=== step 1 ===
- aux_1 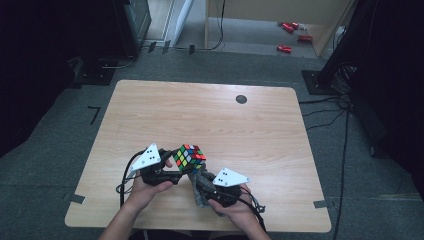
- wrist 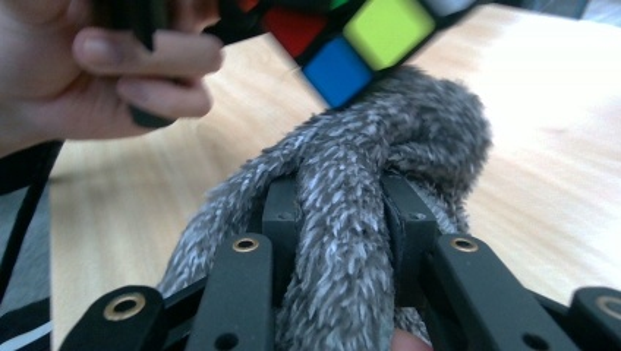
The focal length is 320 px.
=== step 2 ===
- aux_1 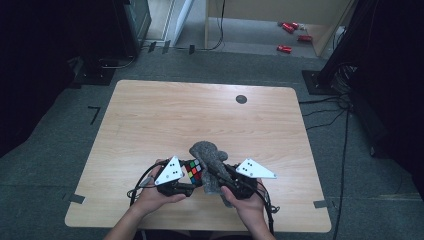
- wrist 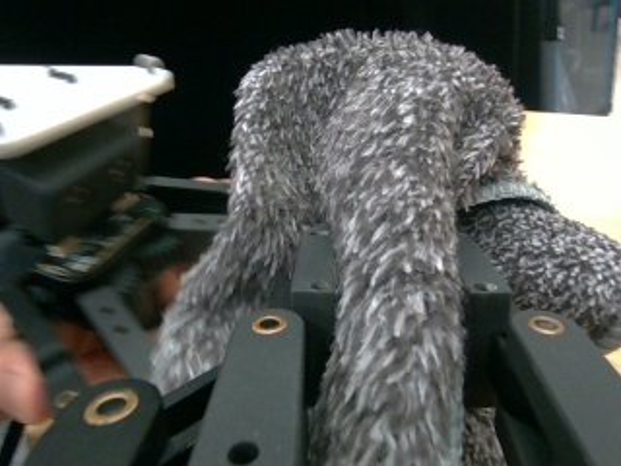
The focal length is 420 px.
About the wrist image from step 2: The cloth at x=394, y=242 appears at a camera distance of three inches.
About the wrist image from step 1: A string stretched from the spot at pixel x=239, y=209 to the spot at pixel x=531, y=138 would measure ten inches.
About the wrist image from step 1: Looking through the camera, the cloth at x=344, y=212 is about three inches away.
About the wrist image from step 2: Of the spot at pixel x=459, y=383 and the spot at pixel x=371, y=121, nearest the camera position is the spot at pixel x=459, y=383.
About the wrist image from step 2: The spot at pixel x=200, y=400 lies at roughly three inches from the camera.
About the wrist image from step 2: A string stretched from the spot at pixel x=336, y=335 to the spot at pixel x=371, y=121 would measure two inches.
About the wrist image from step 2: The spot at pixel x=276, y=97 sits four inches from the camera.
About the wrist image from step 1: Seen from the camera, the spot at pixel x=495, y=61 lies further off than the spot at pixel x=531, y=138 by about four inches.
